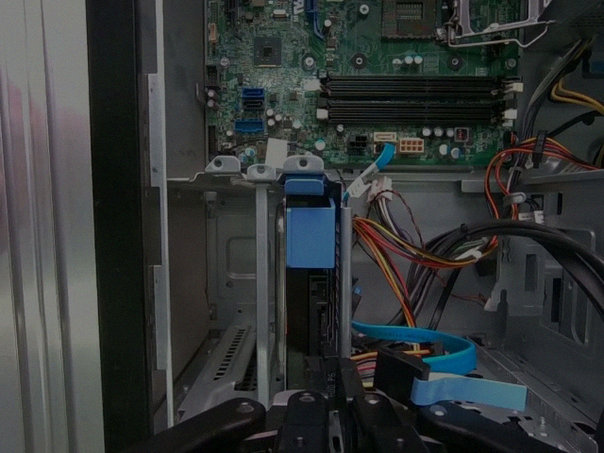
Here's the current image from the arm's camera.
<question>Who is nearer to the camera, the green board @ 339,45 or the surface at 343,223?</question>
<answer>The surface at 343,223.</answer>
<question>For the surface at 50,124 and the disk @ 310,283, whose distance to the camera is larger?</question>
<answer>The surface at 50,124.</answer>
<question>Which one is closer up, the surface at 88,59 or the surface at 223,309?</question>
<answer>The surface at 88,59.</answer>
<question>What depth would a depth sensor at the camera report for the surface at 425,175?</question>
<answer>0.310 metres.</answer>
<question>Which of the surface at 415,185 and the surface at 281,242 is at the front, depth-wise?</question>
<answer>The surface at 281,242.</answer>
